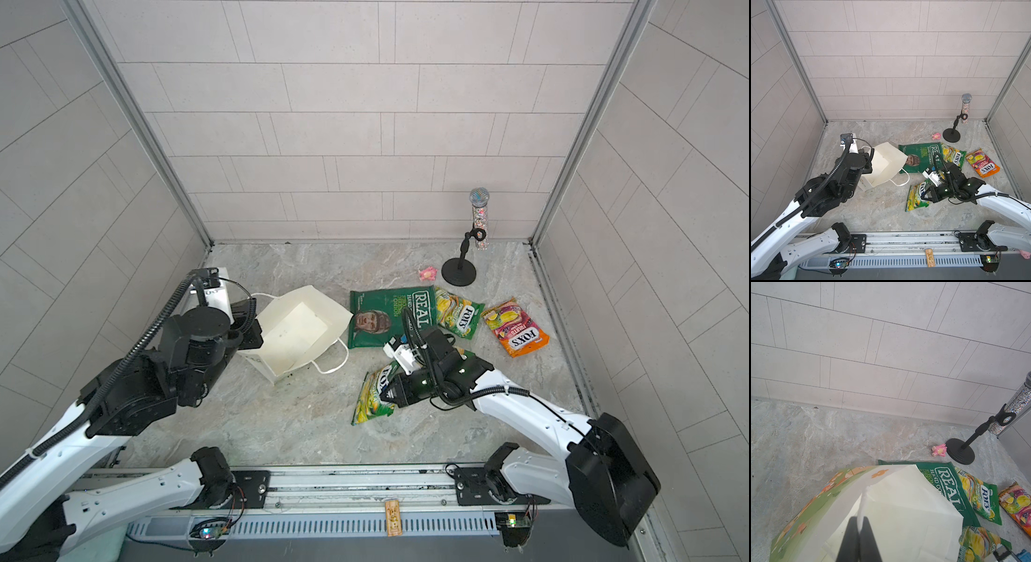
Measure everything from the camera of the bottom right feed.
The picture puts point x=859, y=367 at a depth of 599 millimeters.
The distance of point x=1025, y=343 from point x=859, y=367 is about 580 millimeters.
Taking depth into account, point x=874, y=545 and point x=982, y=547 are 522 millimeters apart.
